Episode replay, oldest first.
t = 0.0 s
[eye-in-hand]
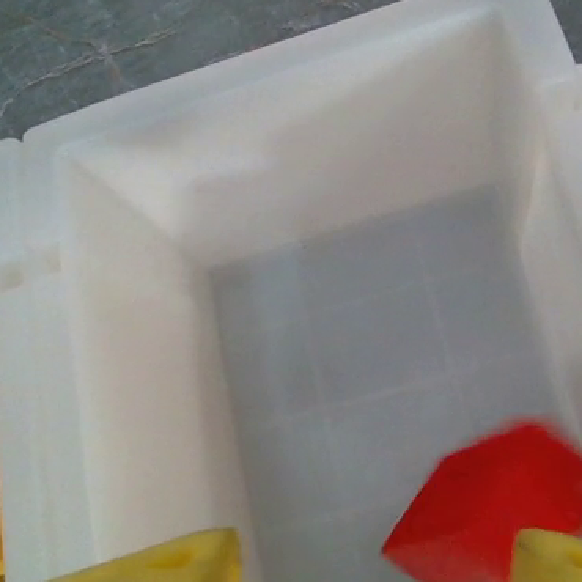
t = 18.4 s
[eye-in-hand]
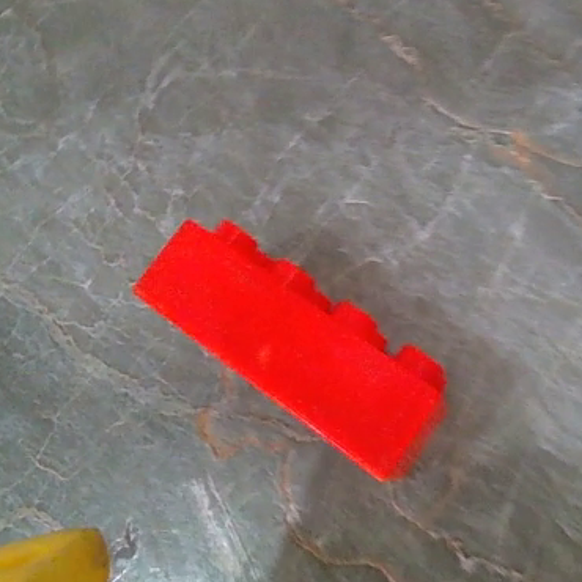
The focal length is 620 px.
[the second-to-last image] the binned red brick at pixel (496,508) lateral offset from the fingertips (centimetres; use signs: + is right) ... 2.7
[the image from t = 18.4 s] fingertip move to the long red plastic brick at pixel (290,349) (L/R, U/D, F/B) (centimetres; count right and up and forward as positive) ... (-1.7, 1.8, 3.4)
